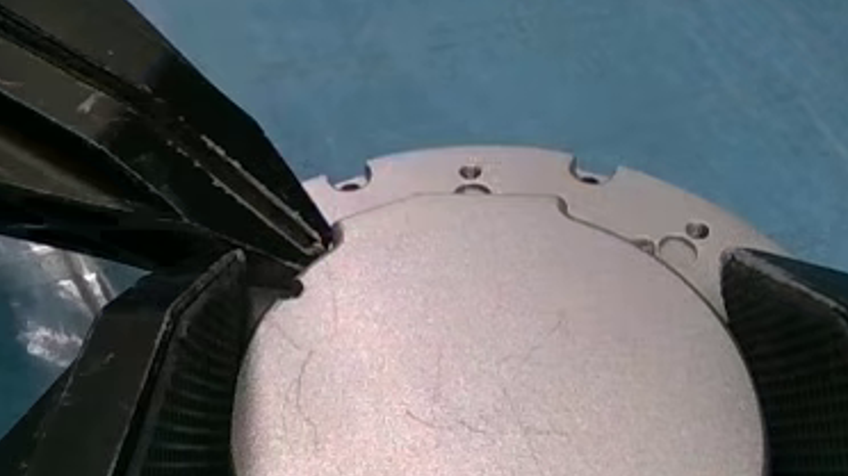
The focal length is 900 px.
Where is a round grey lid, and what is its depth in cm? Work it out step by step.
Position in the image: (500, 456)
Edge pixels: (234, 446), (760, 420)
Size in pixels = √((760 − 234)² + (446 − 420)²) = 527 px
Real size ≈ 5.1 cm
Depth = focal length × real size / size in pixels = 900 × 5.1 / 527 = 8.7 cm
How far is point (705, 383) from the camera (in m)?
0.089
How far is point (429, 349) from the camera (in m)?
0.094
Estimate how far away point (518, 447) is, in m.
0.085
